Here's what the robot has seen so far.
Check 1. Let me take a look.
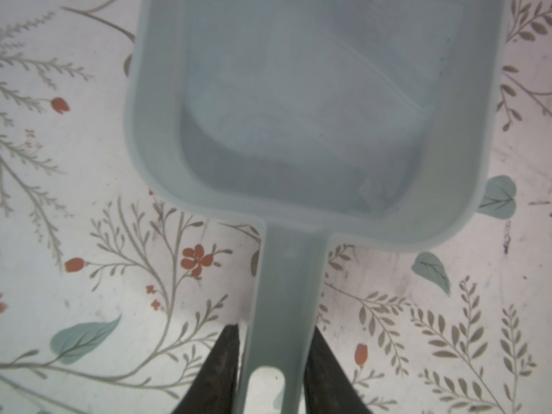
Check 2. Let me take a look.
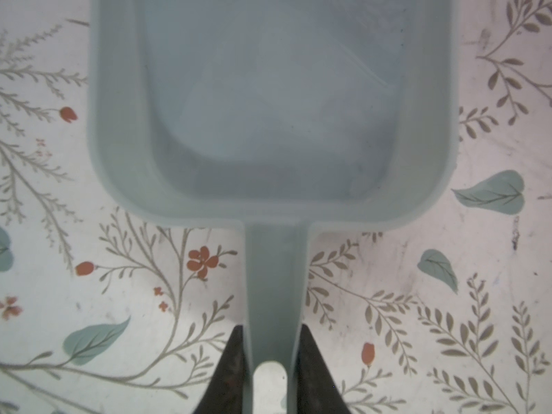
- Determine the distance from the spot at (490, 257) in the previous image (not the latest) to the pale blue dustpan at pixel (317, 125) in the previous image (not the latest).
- 9.8cm
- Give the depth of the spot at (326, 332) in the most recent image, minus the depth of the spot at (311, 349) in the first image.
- 2.7cm
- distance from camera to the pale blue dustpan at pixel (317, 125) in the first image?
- 9.8cm
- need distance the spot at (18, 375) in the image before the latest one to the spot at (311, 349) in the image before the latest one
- 13.1cm
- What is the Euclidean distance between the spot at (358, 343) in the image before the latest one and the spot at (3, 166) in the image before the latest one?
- 17.0cm
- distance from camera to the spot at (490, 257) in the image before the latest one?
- 10.9cm
